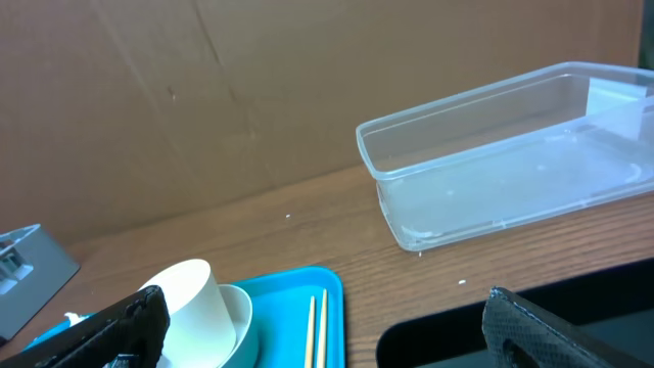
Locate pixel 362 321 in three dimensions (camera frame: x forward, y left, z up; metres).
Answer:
(0.315, -0.036, -0.132)

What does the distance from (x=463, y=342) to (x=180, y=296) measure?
234 mm

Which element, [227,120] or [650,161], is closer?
[650,161]

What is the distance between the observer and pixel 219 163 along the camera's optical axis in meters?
0.640

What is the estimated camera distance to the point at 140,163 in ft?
2.104

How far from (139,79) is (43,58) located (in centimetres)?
15.9

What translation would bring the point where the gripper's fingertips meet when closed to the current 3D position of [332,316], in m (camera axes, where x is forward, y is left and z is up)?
(0.230, -0.009, -0.096)

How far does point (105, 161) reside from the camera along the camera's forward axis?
2.100 ft

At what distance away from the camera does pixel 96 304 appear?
0.488 metres

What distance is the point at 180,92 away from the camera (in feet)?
1.900

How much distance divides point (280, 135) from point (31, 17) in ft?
1.429

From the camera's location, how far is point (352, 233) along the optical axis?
44.9 centimetres

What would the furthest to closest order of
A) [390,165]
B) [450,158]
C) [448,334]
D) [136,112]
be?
[136,112], [390,165], [450,158], [448,334]

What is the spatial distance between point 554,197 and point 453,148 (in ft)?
0.565

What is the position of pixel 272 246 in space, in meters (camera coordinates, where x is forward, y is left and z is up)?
(0.479, 0.075, -0.093)

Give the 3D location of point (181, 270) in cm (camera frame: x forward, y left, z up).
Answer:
(32.1, 13.9, -8.5)

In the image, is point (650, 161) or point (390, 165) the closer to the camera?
point (650, 161)

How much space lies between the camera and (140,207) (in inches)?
27.03

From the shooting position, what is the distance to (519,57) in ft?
1.807

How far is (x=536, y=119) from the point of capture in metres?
0.481

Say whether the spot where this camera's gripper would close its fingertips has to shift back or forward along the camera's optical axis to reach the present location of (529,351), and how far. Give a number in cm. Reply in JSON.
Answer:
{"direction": "back", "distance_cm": 2.0}

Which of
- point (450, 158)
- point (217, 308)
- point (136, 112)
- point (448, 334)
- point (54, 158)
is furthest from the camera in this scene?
point (54, 158)

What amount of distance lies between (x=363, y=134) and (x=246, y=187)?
29.3 cm

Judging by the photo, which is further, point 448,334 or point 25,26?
point 25,26

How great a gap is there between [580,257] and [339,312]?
0.751 feet

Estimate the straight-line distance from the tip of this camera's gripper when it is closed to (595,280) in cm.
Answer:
24.2

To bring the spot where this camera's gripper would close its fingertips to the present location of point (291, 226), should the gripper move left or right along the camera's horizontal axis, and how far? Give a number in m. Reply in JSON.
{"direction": "left", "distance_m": 0.050}
